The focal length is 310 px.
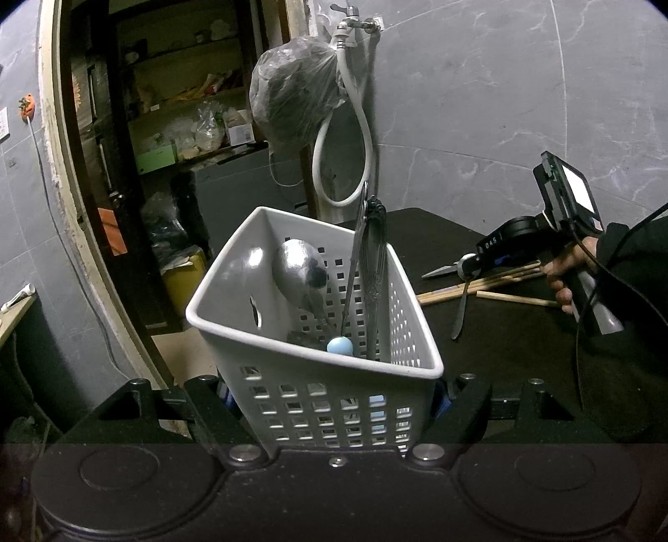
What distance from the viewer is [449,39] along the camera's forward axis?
40.3 centimetres

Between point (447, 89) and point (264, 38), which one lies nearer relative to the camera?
point (447, 89)

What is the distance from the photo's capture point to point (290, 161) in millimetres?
1136

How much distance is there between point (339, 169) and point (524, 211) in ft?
1.849

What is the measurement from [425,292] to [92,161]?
5.348ft

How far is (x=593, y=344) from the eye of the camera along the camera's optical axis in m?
0.262

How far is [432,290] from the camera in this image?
401mm

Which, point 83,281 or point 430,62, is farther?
point 83,281

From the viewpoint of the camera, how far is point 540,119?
0.330 meters

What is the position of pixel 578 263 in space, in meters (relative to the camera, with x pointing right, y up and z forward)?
(0.233, 0.022, 0.232)

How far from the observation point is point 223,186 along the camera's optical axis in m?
1.080

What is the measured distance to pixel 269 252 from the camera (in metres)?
0.169

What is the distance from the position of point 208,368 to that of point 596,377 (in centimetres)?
144.3

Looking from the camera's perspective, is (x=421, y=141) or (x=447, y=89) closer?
(x=447, y=89)

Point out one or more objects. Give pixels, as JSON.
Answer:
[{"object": "white basket", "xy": [317, 375]}]

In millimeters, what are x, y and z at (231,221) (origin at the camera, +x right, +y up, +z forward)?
(-415, 257, 1162)

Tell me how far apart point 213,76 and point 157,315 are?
4.896ft

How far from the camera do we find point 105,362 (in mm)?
786
